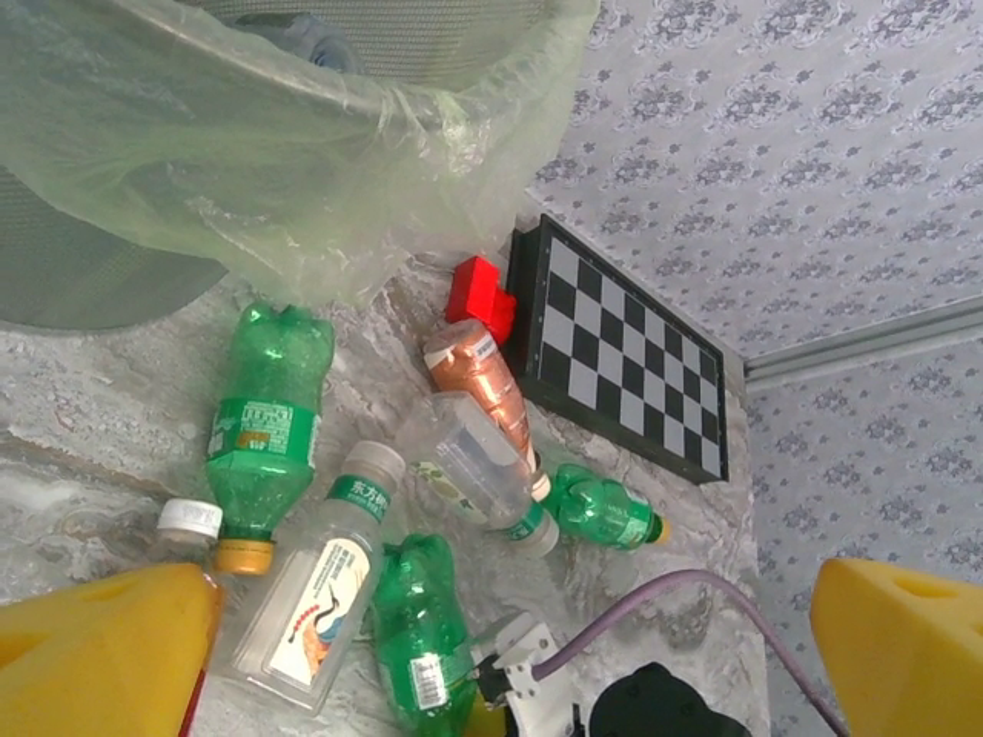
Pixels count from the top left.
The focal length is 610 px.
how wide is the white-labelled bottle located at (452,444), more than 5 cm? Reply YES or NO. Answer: YES
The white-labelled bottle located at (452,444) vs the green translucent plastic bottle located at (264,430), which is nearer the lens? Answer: the green translucent plastic bottle
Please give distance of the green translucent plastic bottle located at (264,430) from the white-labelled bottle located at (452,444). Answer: 13.0 cm
